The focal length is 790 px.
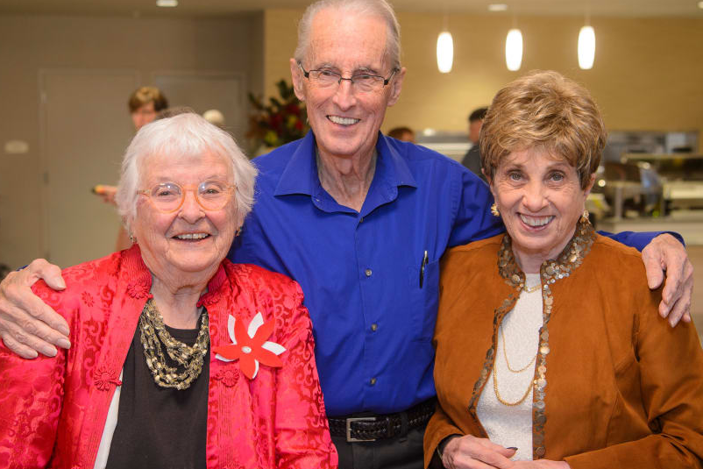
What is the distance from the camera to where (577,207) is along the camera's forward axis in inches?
68.3

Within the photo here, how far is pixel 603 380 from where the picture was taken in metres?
1.64

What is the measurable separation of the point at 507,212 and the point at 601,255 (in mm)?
234

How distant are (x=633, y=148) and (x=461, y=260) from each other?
8744 mm

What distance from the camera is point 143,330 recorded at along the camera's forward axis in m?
1.57

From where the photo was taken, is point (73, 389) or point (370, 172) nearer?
point (73, 389)

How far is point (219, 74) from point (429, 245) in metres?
9.35

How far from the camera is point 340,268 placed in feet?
6.17

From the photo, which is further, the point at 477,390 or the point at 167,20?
the point at 167,20

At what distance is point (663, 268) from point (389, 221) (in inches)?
25.5

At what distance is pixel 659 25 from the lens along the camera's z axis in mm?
10131

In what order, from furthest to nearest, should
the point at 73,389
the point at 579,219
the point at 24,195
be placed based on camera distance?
the point at 24,195
the point at 579,219
the point at 73,389

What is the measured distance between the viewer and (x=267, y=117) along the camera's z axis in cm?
789

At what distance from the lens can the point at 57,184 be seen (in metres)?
10.6

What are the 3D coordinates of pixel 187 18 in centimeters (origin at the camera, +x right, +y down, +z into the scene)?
(-218, -286, 1053)

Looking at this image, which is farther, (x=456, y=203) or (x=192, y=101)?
(x=192, y=101)

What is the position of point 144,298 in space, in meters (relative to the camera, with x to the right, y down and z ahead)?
(-0.42, 0.13, 1.59)

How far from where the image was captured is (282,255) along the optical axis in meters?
1.88

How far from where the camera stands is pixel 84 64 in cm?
1049

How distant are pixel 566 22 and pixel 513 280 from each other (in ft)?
29.2

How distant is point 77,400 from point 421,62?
8.70m

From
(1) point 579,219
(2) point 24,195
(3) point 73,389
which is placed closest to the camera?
(3) point 73,389

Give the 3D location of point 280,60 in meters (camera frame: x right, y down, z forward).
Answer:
(-0.83, -2.06, 9.36)
